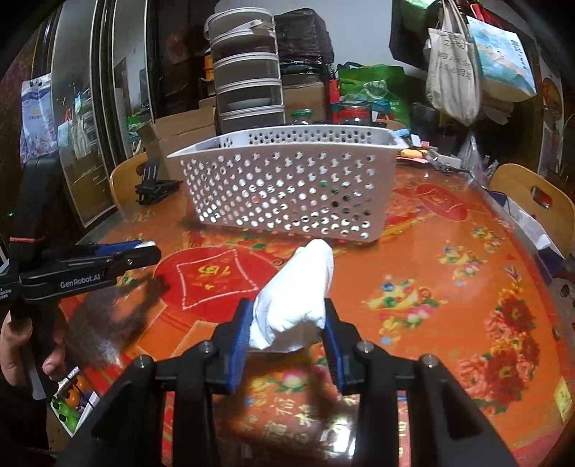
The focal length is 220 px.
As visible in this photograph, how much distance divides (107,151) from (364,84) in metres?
1.263

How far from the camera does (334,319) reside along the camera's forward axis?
0.095 metres

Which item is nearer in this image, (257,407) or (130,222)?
(257,407)

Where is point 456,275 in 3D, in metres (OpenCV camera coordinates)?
(0.196, 0.033, 0.195)

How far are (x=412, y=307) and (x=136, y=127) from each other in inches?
82.80

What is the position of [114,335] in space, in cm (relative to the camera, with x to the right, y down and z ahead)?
(-18.4, 9.6, 17.2)

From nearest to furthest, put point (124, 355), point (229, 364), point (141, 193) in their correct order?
point (229, 364), point (124, 355), point (141, 193)

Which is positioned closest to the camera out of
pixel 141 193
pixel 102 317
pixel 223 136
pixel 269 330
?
pixel 269 330

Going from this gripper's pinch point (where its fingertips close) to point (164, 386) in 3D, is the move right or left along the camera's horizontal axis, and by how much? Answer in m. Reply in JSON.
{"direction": "left", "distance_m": 0.044}

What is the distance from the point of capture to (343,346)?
7.6 centimetres

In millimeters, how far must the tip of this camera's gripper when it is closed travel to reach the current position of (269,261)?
127

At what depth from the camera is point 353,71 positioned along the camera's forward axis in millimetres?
859

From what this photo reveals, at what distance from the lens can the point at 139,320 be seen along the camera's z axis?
0.191m

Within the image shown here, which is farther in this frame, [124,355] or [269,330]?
[124,355]

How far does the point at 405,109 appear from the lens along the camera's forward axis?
2.802 feet

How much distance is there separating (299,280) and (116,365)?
0.650ft

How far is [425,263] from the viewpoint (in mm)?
218

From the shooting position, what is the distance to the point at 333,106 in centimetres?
97.6

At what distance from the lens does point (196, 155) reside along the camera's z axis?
0.775ft

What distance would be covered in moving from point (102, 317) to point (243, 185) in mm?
241

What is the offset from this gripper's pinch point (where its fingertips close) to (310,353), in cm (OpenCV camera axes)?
(1.9, 4.6, 2.7)

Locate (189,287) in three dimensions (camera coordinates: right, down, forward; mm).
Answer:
(-106, 45, 229)

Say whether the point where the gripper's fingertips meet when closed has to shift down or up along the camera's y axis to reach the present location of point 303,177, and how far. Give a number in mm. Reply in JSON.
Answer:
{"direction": "up", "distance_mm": 106}

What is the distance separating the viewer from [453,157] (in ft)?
1.752

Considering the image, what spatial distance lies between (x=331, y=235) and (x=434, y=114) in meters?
1.155

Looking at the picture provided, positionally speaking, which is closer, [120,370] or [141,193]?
[120,370]

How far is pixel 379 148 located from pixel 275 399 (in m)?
0.218
